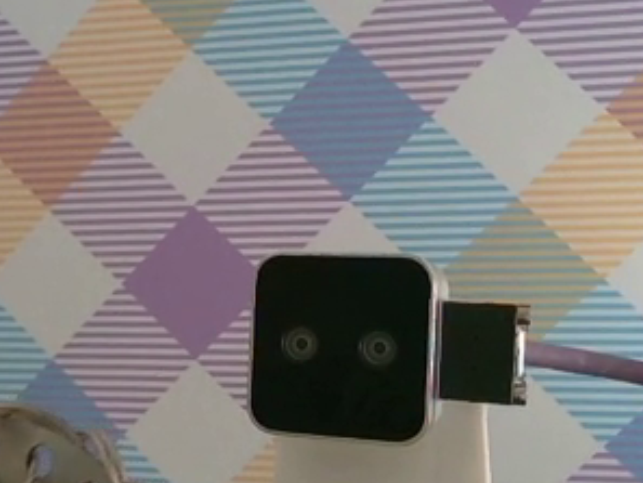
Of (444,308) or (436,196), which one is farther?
(436,196)

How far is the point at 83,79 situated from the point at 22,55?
0.06 m

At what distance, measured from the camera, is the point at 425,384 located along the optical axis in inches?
7.31

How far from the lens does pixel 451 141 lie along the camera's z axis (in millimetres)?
660

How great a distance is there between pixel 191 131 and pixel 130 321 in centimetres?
16.2

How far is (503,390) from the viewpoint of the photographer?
19.2 cm

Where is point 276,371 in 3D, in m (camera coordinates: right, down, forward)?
(-0.011, 0.030, 0.192)

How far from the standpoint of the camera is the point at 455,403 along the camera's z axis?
19.3 cm

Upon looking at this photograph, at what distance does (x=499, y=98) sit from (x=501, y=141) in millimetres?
32

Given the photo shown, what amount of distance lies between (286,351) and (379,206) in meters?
0.48

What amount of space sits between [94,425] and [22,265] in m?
0.15

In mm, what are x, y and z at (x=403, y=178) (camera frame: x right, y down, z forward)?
(62, -47, 663)

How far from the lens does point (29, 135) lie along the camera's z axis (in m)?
0.70

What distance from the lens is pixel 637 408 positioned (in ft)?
2.10

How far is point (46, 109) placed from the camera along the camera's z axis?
2.283 feet

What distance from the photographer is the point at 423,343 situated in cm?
18.6

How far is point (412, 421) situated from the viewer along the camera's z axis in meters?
0.19

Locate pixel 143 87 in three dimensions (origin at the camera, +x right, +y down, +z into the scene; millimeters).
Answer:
(-144, -124, 687)

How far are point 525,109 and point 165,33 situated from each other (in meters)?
0.29

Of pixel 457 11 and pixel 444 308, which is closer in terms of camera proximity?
pixel 444 308
